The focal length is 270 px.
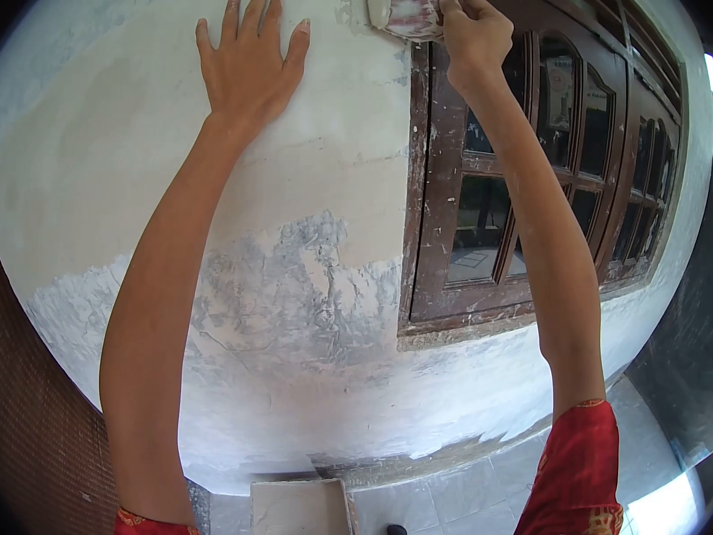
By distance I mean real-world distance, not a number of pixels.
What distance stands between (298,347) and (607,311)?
909mm

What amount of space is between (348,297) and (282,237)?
4.97 inches

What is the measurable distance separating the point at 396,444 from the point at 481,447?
62.7 centimetres

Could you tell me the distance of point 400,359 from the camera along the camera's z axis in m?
0.470

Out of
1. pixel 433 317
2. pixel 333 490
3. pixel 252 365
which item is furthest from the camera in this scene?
pixel 333 490

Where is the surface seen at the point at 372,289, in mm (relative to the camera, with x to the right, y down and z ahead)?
(23, 31, 382)

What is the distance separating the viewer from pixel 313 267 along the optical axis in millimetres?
349

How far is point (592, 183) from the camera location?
1.242ft

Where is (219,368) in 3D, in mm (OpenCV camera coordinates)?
(-247, 180, 425)

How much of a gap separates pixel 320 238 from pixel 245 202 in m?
0.101

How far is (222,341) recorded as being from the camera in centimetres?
39.1

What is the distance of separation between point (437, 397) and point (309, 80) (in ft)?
2.166

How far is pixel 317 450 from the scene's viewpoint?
26.67 inches

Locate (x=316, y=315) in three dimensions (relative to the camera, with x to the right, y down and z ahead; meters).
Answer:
(-0.058, 0.069, 0.389)

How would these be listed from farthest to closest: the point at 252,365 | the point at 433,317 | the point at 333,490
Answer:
the point at 333,490 → the point at 433,317 → the point at 252,365

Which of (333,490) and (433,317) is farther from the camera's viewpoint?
(333,490)

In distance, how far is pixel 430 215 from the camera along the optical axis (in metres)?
0.372

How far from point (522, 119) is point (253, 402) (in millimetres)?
625

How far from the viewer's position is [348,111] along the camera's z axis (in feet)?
0.838

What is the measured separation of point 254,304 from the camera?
1.196 feet

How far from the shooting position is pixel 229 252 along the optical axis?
1.044ft

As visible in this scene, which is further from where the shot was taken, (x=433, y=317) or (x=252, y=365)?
(x=433, y=317)
